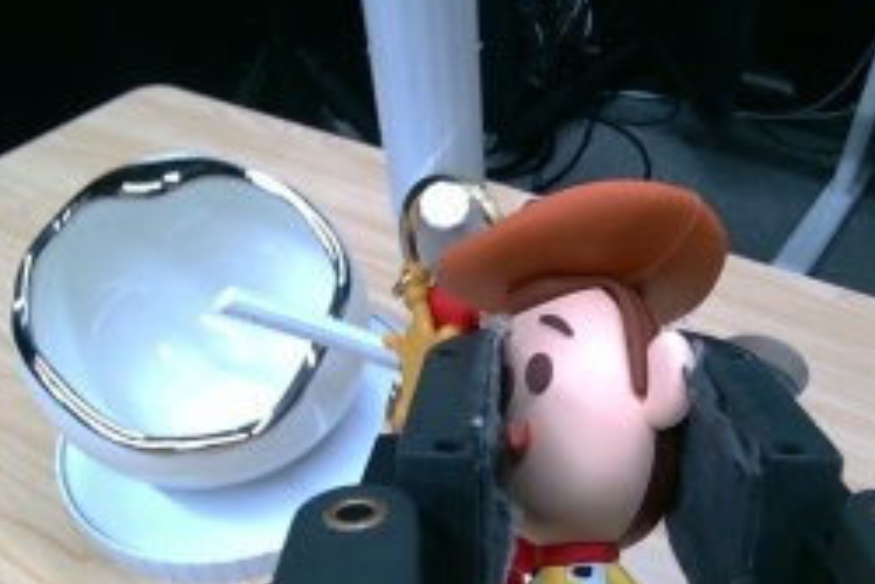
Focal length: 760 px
Question: Any idea how wide the glossy white bowl at column 194, row 396 is (millimeters)? Answer in a sentence.
Answer: It's about 131 millimeters across.

Question: Estimate the camera's range to the small cowboy figurine keychain at column 596, row 264. In millimeters, please. Answer in a sentence.
Answer: It's about 98 millimeters away.

Question: From the camera, how far is the glossy white bowl at column 194, row 396 (millimeters)? Answer in a sentence.
Answer: It's 344 millimeters away.

